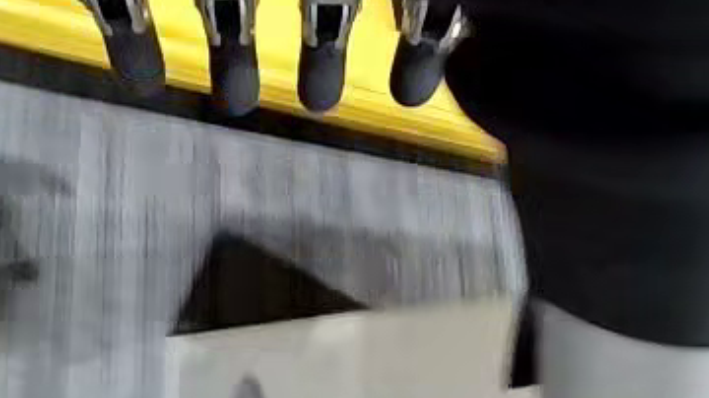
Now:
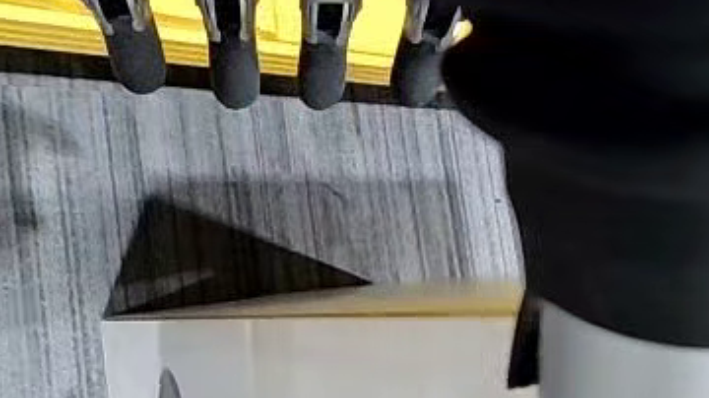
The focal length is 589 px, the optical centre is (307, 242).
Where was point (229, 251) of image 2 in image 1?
[289, 289]
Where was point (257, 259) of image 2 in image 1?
[313, 299]
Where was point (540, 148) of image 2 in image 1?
on the gripper
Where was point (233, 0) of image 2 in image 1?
on the gripper
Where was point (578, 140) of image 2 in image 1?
on the gripper
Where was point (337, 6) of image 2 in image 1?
on the gripper
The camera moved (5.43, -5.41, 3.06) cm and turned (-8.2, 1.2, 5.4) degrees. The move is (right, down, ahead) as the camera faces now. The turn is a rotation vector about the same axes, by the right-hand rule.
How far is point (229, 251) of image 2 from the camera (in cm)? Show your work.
In image 1: (289, 289)
Lens distortion: small
Without the rotation = (289, 289) rotated by (8.2, -1.2, -5.4) degrees = (277, 207)
Parallax in x = 277 − 229 = 48 px
Pixels from centre = 277 − 307 = -30 px
Depth = (focal length × move right − pixels from centre × move ahead) ÷ parallax = (589 × 5.43 − (-30) × 3.06) ÷ 48 = (3198.27 − (-91.8)) ÷ 48 = 3290.07 ÷ 48 = 68.5 cm
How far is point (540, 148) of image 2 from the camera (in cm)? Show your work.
In image 1: it moves with the camera, so can't triangulate
Depth by eye ≈ 6.2 cm
